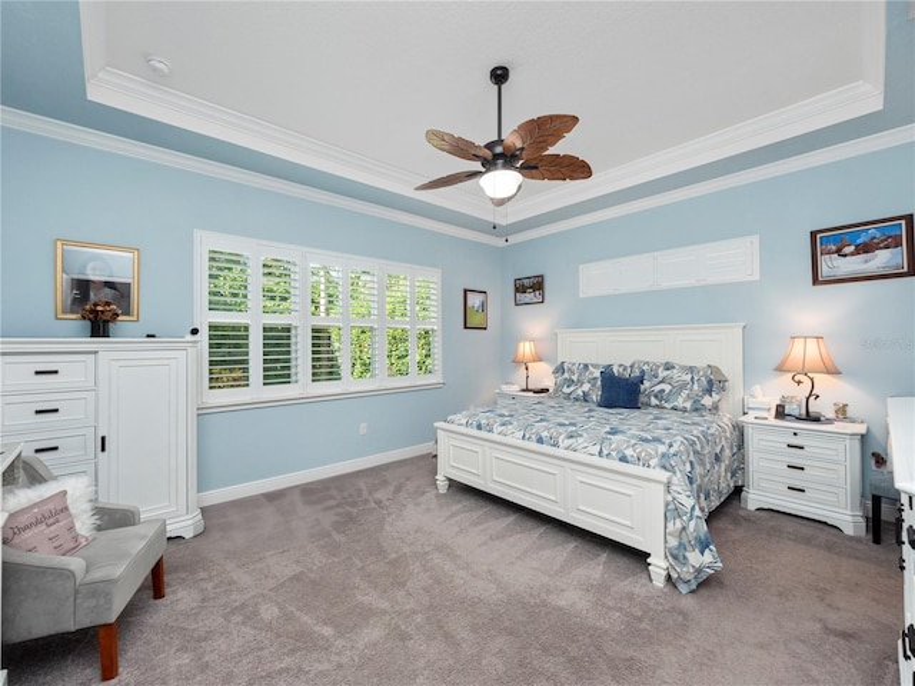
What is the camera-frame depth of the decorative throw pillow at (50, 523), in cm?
165.6
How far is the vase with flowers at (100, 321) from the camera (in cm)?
270.1
